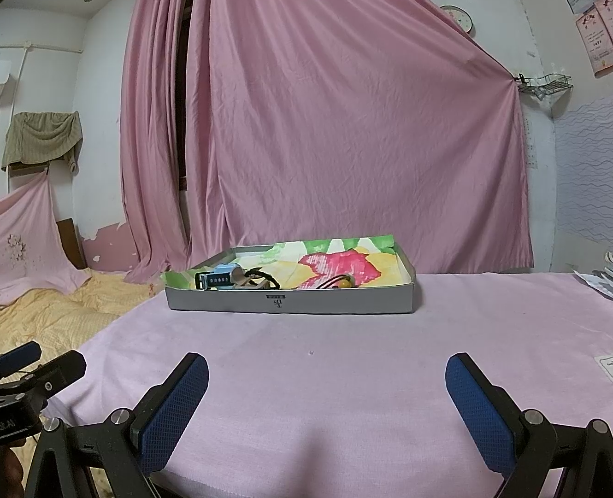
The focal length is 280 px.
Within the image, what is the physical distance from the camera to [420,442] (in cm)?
13.8

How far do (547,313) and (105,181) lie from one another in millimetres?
2455

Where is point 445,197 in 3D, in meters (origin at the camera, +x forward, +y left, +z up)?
(1.054, -0.563, 0.221)

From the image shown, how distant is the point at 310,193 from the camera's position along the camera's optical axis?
1176 millimetres

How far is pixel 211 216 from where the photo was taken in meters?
1.210

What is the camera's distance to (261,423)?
0.172 metres

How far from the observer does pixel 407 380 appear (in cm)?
20.2

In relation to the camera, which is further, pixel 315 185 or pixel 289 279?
pixel 315 185

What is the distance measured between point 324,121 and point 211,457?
121.4cm

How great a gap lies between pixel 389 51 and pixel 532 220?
1019mm

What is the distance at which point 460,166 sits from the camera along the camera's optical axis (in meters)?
1.017

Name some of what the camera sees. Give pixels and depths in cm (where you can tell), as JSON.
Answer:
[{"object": "blue watch", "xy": [214, 279], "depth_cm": 38.3}, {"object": "dark bracelet", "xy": [275, 285]}, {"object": "pink-covered table", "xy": [368, 356], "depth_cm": 24.3}, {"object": "shallow grey box", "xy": [290, 304], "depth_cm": 33.6}]

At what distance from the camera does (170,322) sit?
1.118ft

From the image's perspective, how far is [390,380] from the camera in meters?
0.205

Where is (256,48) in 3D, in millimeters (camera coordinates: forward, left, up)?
(1118, 258, 989)

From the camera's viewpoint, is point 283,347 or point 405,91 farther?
point 405,91

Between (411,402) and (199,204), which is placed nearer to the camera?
(411,402)

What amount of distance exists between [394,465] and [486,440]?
0.095m
